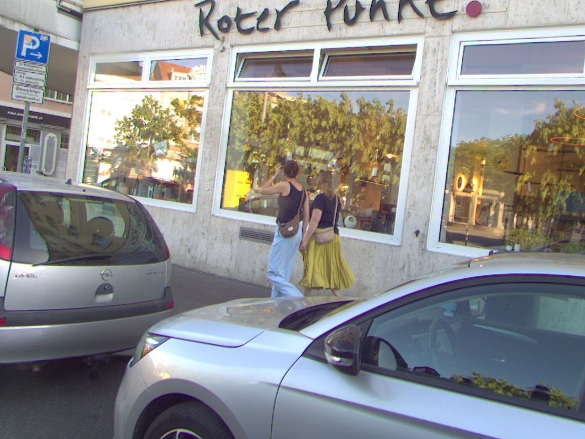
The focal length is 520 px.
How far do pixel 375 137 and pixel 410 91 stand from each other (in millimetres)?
6041

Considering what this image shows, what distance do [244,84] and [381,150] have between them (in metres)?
5.66

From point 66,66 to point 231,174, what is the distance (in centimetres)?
605

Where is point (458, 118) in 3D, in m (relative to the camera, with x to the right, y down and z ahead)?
(2.14, -1.25, 6.52)

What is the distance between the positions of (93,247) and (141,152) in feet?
22.4

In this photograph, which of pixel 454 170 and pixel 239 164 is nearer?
pixel 454 170

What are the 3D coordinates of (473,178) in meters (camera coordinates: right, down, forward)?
(7.05, -1.53, 19.71)

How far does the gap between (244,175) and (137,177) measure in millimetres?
2350

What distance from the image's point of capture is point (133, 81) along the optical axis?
11232mm

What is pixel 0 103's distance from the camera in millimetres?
25243

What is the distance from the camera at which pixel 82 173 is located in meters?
10.4

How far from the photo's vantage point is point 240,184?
8740 mm

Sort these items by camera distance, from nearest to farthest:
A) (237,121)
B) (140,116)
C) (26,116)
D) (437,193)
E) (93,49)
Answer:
(437,193) < (237,121) < (93,49) < (140,116) < (26,116)

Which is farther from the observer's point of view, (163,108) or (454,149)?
(163,108)

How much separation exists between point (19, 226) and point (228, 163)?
5089 millimetres

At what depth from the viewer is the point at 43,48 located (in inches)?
309

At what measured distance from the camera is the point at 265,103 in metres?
14.7

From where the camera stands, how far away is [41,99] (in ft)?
25.9

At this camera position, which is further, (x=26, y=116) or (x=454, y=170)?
(x=26, y=116)

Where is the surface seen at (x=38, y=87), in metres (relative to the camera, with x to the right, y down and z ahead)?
(-3.66, -1.85, 7.87)

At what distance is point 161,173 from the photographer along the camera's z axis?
30.8 feet

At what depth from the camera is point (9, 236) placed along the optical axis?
3429 mm

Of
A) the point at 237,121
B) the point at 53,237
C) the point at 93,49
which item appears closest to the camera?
the point at 53,237
